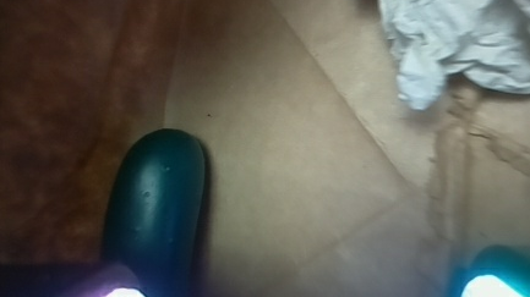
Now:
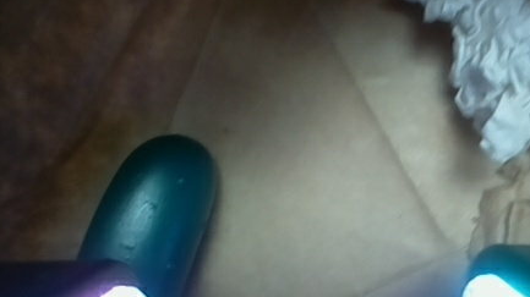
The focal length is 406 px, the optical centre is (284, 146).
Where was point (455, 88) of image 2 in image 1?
[390, 41]
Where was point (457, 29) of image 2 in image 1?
out of view
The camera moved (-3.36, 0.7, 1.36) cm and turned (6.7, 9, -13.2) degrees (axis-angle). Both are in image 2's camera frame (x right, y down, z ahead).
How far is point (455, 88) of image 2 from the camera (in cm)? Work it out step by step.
Same point in image 1: (390, 41)
Lens distortion: small
Without the rotation = (390, 41) rotated by (-6.7, -9, 13.2) degrees = (338, 111)
Parallax in x = 338 - 455 = -117 px
Pixels from centre = 338 - 284 = 54 px
Depth = (focal length · move right - pixels from centre · move ahead) / parallax = (406 · (-3.36) - 54 · 1.36) / (-117) = (-1364.16 - 73.44) / (-117) = -1437.6 / (-117) = 12.3 cm
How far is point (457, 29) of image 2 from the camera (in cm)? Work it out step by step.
Same point in image 1: out of view, so can't triangulate
Depth ≈ 11.8 cm
